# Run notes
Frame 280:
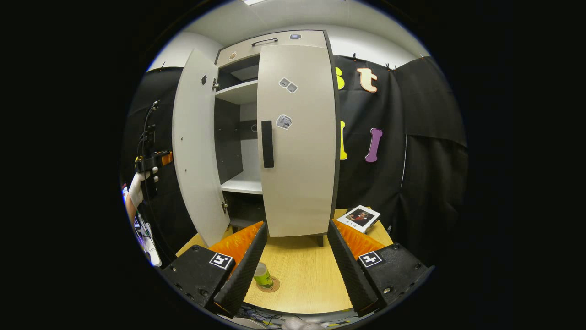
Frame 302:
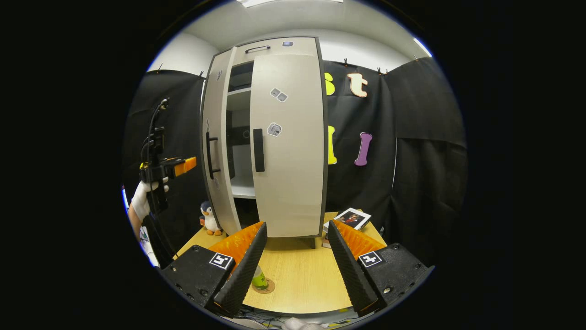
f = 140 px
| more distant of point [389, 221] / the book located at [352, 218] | Point [389, 221]. |
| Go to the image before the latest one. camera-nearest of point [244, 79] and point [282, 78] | Point [282, 78]. |
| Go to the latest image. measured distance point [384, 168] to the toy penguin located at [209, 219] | 135.0 cm. |
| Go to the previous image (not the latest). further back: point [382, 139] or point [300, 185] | Point [382, 139]. |
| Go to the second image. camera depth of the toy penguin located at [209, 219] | 61.2 cm. |
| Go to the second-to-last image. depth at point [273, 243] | 60.2 cm. |
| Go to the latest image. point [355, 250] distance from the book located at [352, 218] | 65.5 cm. |
